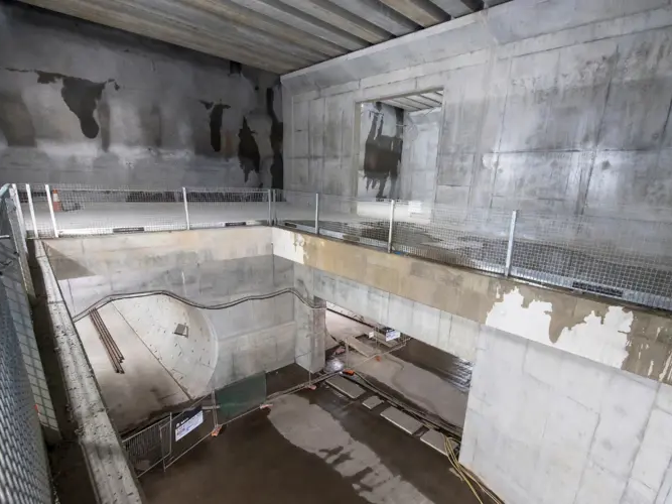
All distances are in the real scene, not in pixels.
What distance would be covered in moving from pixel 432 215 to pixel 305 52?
21.9 feet

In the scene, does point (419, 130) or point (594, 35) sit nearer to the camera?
point (594, 35)

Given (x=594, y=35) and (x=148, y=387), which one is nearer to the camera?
(x=594, y=35)

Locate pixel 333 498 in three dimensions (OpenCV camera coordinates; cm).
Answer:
(-3, 457, 618)

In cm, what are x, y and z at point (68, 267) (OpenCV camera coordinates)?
(-454, 27, 575)

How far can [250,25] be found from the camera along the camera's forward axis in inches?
307

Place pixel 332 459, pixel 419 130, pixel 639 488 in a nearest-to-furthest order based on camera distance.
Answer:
1. pixel 639 488
2. pixel 332 459
3. pixel 419 130

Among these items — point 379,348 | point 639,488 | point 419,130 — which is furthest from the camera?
point 419,130

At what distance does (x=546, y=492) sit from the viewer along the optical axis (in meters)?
5.27

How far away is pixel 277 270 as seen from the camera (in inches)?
351

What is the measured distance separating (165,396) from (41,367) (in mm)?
8071

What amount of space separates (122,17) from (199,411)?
930 cm

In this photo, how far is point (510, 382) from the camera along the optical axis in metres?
5.49

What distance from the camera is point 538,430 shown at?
206 inches

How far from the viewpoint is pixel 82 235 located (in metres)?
5.83

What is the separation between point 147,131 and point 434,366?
36.8 ft

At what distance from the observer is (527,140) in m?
6.26

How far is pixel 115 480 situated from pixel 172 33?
33.5 feet

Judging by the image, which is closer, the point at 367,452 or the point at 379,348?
the point at 367,452

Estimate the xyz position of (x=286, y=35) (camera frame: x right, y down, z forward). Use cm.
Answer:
(-120, -530, 820)

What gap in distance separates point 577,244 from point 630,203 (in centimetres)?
170

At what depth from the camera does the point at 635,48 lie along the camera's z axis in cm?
499

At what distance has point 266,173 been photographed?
12172 millimetres
